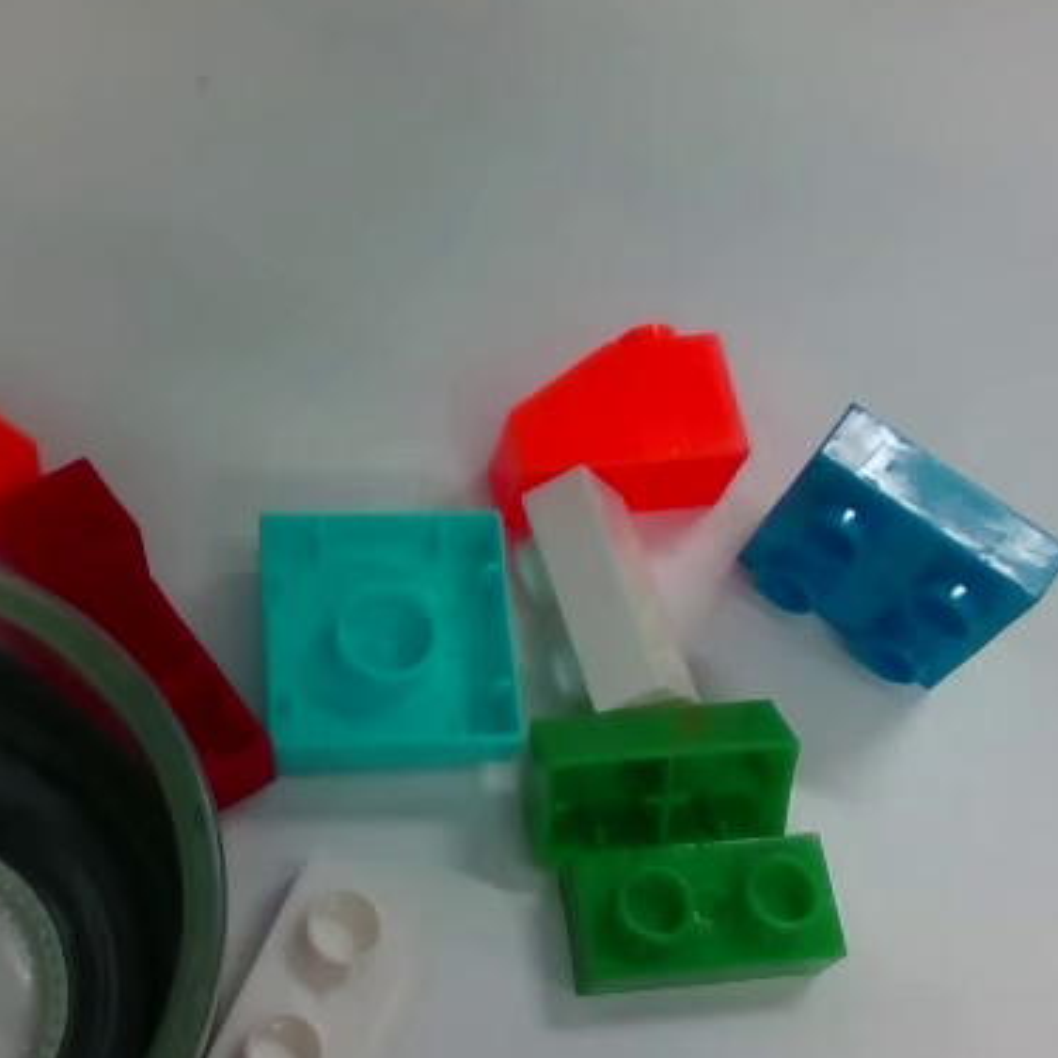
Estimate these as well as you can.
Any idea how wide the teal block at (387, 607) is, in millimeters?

31 millimeters

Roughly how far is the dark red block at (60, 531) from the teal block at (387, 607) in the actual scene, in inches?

1.7 inches

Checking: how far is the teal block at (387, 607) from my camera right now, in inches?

8.6 inches

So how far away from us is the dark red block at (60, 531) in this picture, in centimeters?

21.7 centimeters

